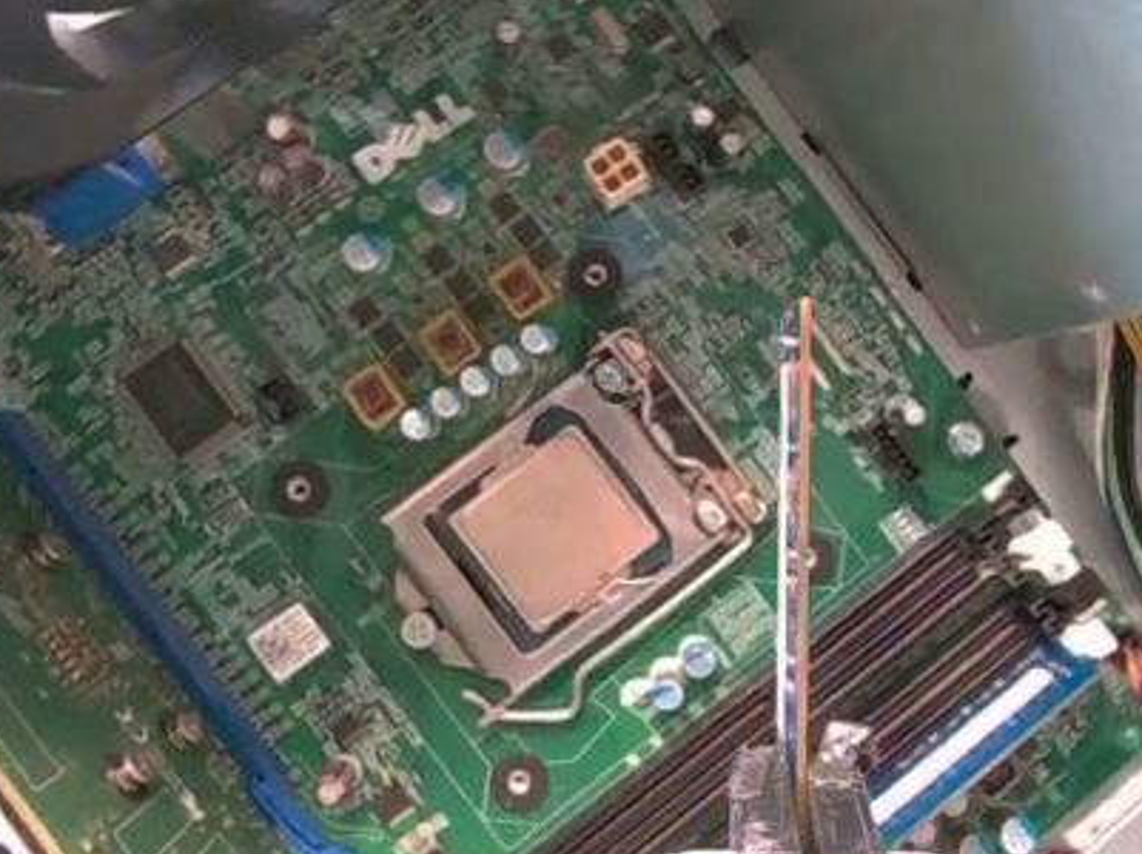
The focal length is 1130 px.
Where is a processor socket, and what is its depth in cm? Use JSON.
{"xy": [602, 499], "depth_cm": 23.3}
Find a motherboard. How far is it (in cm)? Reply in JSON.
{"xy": [306, 510], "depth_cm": 23.0}
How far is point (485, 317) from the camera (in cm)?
23.9
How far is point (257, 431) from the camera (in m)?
0.231
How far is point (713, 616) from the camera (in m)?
0.239
